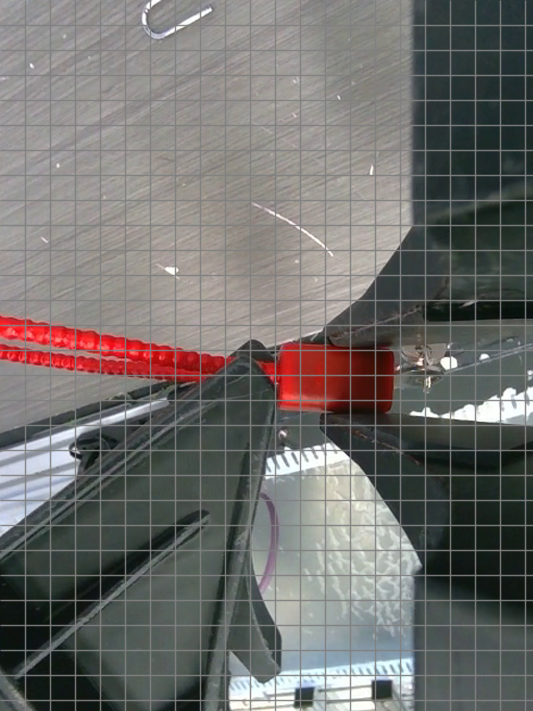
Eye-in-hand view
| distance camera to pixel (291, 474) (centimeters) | 53.8 |
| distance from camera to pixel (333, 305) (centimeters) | 44.8 |
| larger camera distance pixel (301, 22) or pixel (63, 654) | pixel (301, 22) |
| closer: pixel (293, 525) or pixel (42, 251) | pixel (42, 251) |
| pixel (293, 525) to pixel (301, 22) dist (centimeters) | 47.6 |
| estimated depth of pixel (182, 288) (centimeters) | 46.4 |
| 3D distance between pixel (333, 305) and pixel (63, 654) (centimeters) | 37.0 |
